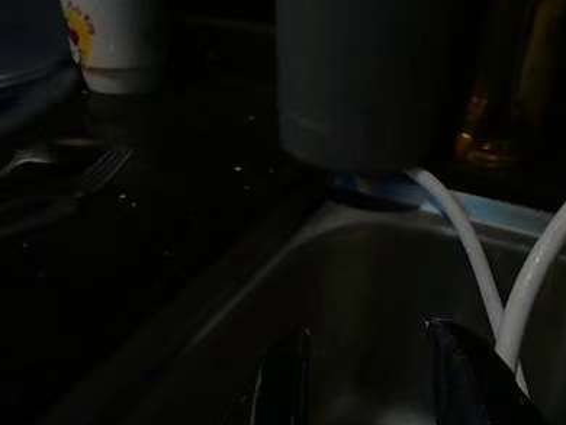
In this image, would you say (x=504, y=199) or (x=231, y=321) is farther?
(x=504, y=199)

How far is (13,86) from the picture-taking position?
52.0 cm

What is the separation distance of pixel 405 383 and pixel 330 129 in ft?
0.694

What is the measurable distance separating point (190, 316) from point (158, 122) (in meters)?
0.219

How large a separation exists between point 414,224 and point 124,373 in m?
0.227

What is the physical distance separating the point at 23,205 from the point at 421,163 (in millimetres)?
259

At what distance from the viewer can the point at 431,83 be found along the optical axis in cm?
37.6

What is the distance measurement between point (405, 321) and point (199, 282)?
0.588 ft

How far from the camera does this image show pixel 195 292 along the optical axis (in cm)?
30.7

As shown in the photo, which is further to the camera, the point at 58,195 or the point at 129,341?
the point at 58,195

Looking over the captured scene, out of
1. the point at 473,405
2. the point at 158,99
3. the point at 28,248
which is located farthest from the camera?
the point at 158,99

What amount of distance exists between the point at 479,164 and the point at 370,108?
10.1 centimetres

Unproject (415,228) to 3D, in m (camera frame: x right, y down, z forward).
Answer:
(0.094, 0.011, 0.405)

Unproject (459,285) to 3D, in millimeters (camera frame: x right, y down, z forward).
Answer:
(124, 50, 398)

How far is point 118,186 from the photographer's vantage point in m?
0.377

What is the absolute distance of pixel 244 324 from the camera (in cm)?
33.7

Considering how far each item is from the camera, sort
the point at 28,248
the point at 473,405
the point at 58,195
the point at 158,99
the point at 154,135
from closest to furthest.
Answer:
the point at 473,405 → the point at 28,248 → the point at 58,195 → the point at 154,135 → the point at 158,99

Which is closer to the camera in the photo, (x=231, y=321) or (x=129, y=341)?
(x=129, y=341)

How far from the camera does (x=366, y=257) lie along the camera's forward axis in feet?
1.328

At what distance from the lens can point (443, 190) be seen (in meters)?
0.398

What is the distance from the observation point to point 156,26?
0.517m

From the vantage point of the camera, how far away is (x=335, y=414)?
449mm

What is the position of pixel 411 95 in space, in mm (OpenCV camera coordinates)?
(83, -75, 373)
